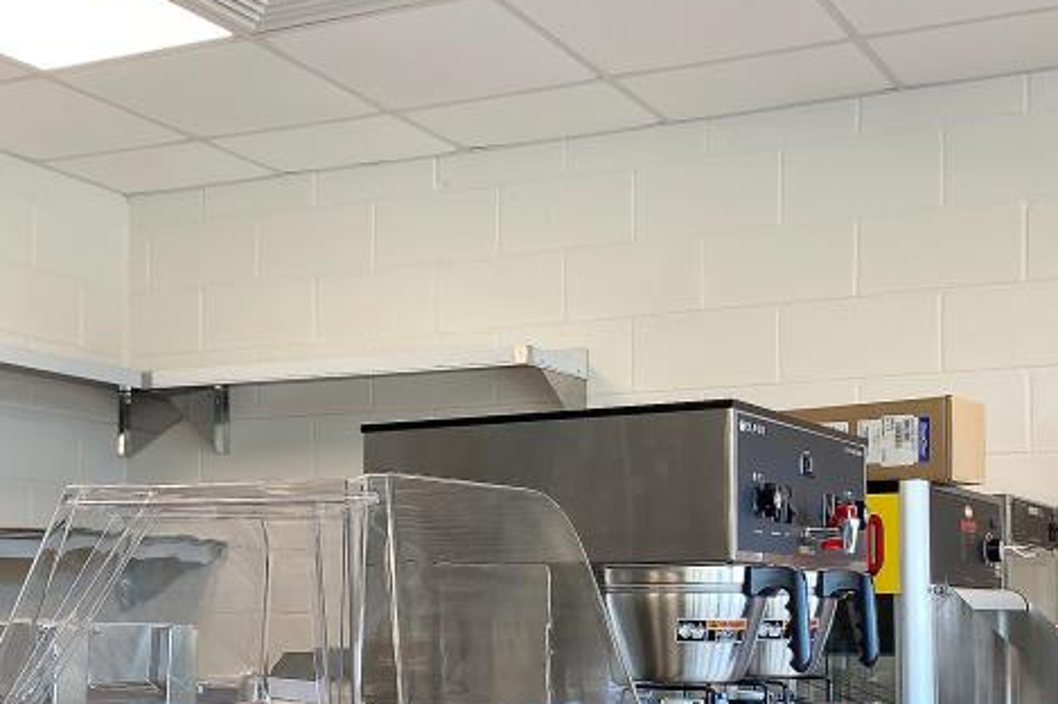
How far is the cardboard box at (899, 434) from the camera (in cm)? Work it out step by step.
Endpoints: (792, 415), (985, 415)
True span ≈ 39.6 cm
Span in the image = 985 - 792 = 193 px
Focal length ≈ 1640 px
Depth = focal length · true span / span in the image = 1640 · 39.6 / 193 = 336.5 cm
